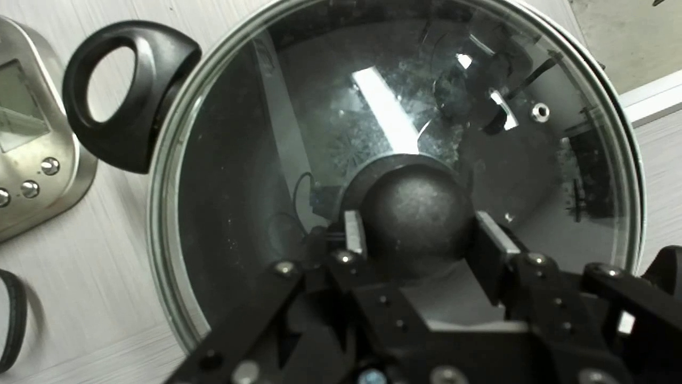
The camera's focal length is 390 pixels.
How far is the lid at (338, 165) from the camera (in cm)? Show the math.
True span: about 24.8 cm
Edge pixels: (153, 181), (631, 142)
Span in the image = sqrt((631 - 153)^2 + (181 - 142)^2) = 480 px
Distance = focal length * true span / span in the image = 390 * 24.8 / 480 = 20.1 cm
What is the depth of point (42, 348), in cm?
32.8
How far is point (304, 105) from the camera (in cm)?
20.7
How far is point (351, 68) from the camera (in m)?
0.207
